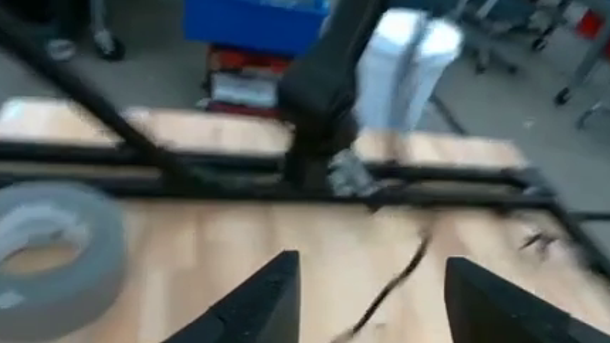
Query: What is the depth value of the spot at pixel x=250, y=322? Roughly is fine. Don't use digits.
Result: seventy millimetres
Query: depth from camera for the spot at pixel x=138, y=148
Roughly is fine. Don't use digits.
Result: four hundred sixty-five millimetres
Query: What distance separates the spot at pixel x=47, y=153 from the camera? Roughly is fine. Don't use digits.
Result: five hundred four millimetres
Query: How far does the camera sit from the spot at pixel x=599, y=63? Roughly is fine. Don't use digits.
Result: three thousand one hundred forty millimetres
Query: How far back from the lens is the spot at pixel x=447, y=88? Roughly is fine. Don't use digits.
Result: two thousand nine hundred fifty-five millimetres
